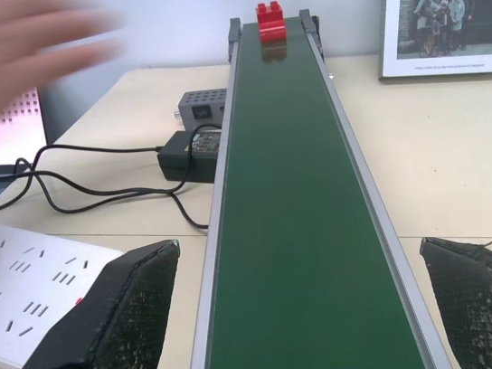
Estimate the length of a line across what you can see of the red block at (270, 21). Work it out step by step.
Physical size ≈ 3.4 cm
Endpoints: (257, 24), (283, 19)
Size in pixels = √((283 - 257)² + (24 - 19)²) = 26 px
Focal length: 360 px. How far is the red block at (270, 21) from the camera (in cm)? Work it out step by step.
Depth = focal length · physical size / size in pixels = 360 · 3.4 / 26 = 47.1 cm
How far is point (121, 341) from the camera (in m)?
0.065
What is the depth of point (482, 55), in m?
0.455
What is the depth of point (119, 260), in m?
0.080
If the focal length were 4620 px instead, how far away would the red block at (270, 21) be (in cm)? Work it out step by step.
Depth = focal length · physical size / size in pixels = 4620 · 3.4 / 26 = 604.2 cm
